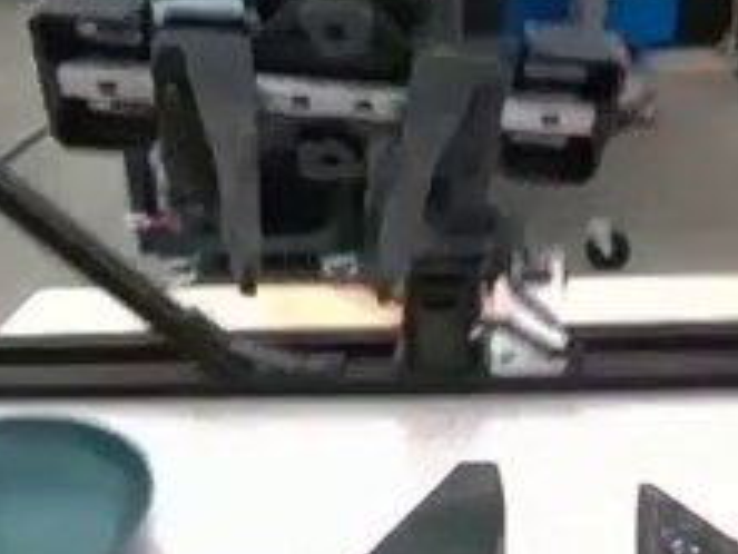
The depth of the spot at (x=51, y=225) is 69 centimeters.
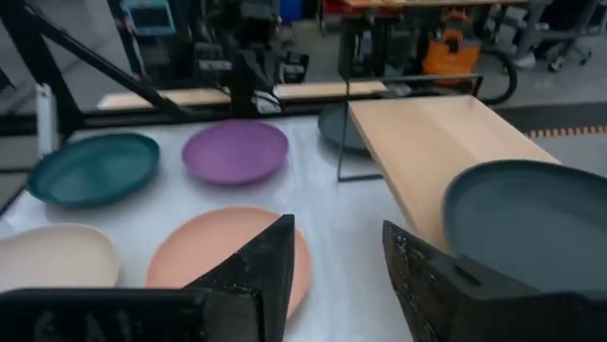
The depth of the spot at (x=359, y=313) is 35 centimeters.
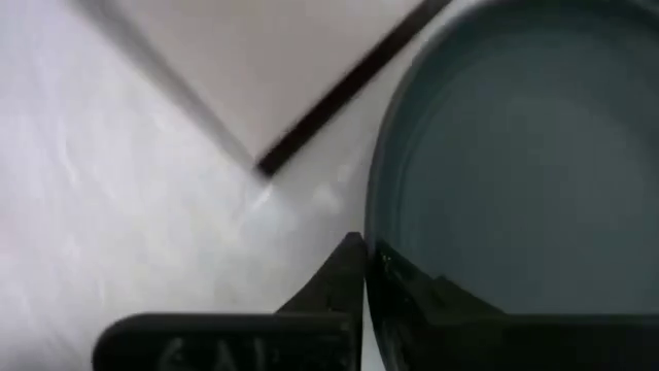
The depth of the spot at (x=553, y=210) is 15 centimeters.
